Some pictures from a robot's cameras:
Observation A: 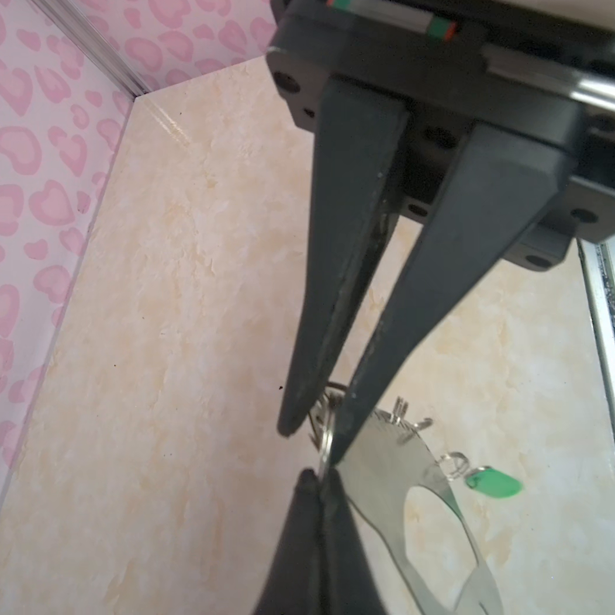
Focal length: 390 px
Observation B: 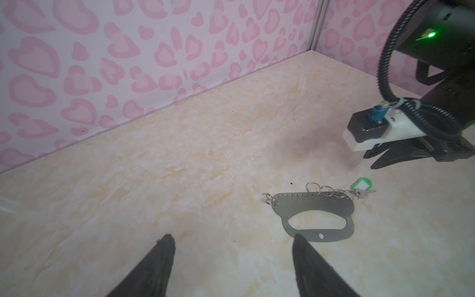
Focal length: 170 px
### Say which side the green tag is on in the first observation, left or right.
Right.

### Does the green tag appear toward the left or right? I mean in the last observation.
Right.

